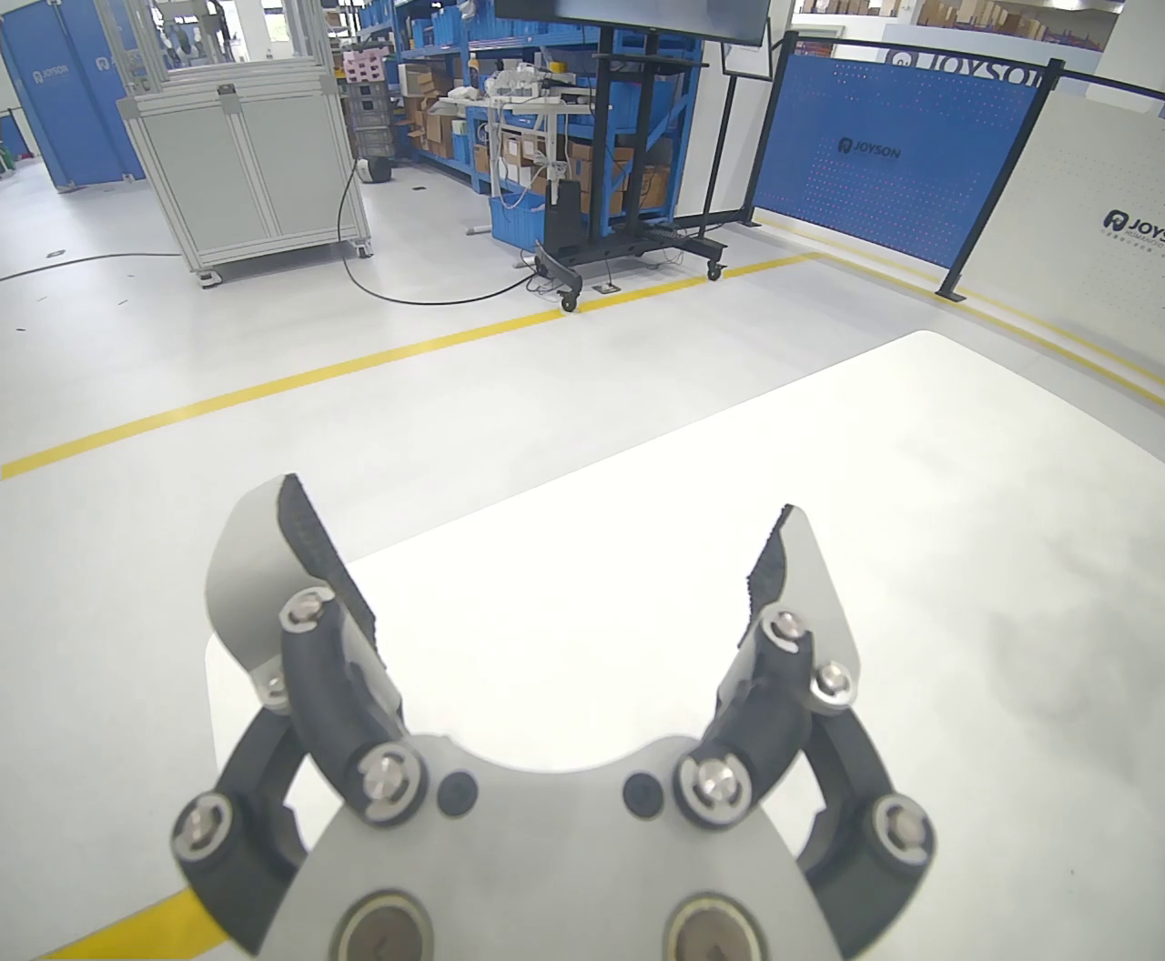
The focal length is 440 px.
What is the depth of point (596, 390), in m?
1.61
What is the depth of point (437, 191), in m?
3.82
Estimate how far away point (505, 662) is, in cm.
28.1
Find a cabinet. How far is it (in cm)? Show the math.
Position in the image: (244, 164)
Edge pixels: (133, 148), (340, 104)
Apparent size = sqrt((340 - 133)^2 + (148 - 104)^2) = 212 px
Actual size: about 96.7 cm
Distance = focal length * actual size / apparent size = 440 * 96.7 / 212 = 200.7 cm
